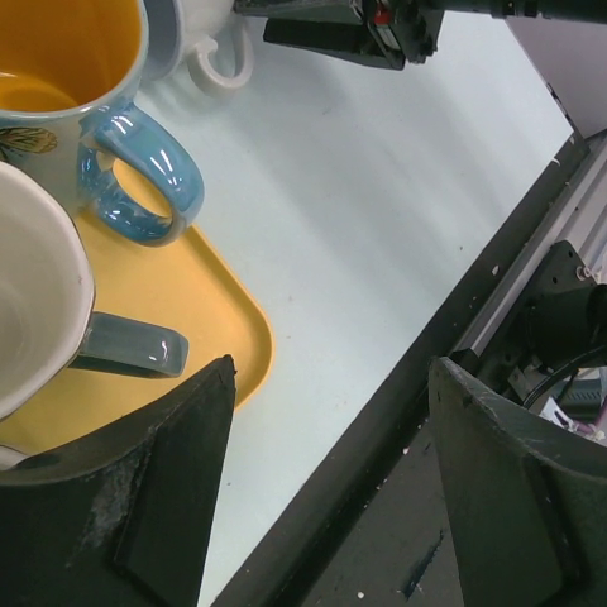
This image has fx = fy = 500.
If the arm must grab whichever item is horizontally nearer the right edge of the image, which does it take, the handle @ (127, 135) or the mug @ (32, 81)?

the handle

Would a rule saying the gripper must be to the right of the mug, in the camera's view, be satisfied?

yes

If I slice the image with a vertical cut through the gripper, which piece, left or right, would contain the handle?

left

